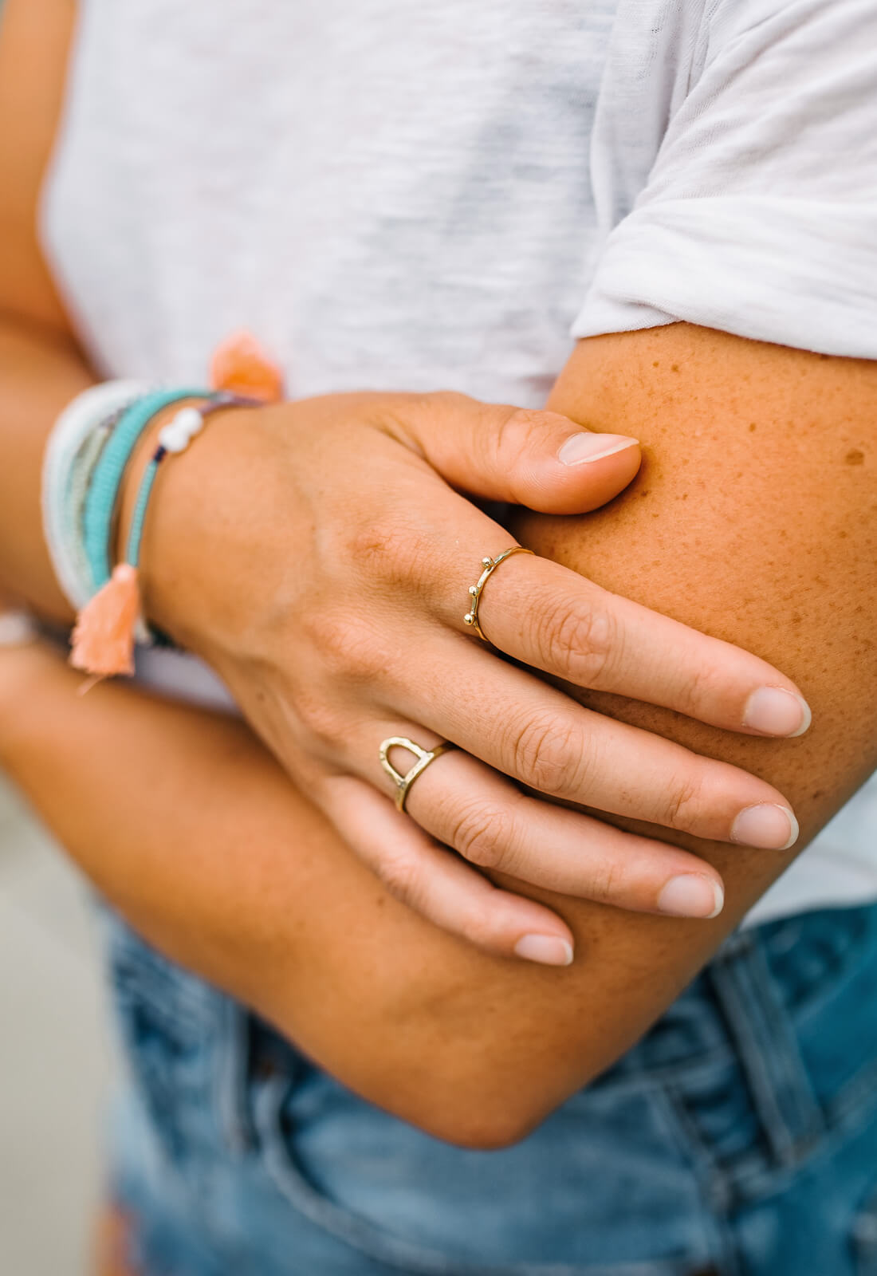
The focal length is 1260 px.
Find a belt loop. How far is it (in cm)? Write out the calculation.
Location: (766, 1046)
Edges: (733, 937), (800, 1156)
Apparent size = sqrt((800 - 733)^2 + (1156 - 937)^2) = 229 px
True size: about 5.5 cm
Depth = focal length * true size / apparent size = 1260 * 5.5 / 229 = 30.3 cm
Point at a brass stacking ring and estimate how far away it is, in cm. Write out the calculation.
Location: (481, 584)
Edges: (468, 624), (513, 545)
Apparent size = sqrt((513 - 468)^2 + (624 - 545)^2) = 91 px
True size: about 1.6 cm
Depth = focal length * true size / apparent size = 1260 * 1.6 / 91 = 22.2 cm
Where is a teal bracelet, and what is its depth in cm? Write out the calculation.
Location: (114, 478)
Edges: (93, 590), (157, 391)
Apparent size = sqrt((157 - 93)^2 + (590 - 391)^2) = 209 px
True size: about 4.6 cm
Depth = focal length * true size / apparent size = 1260 * 4.6 / 209 = 27.7 cm
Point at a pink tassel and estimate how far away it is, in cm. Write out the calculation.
Location: (108, 627)
Edges: (95, 674), (129, 563)
Apparent size = sqrt((129 - 95)^2 + (674 - 563)^2) = 116 px
True size: about 2.5 cm
Depth = focal length * true size / apparent size = 1260 * 2.5 / 116 = 27.2 cm
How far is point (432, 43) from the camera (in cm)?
24.8
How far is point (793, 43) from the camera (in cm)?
19.3
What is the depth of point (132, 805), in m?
0.299
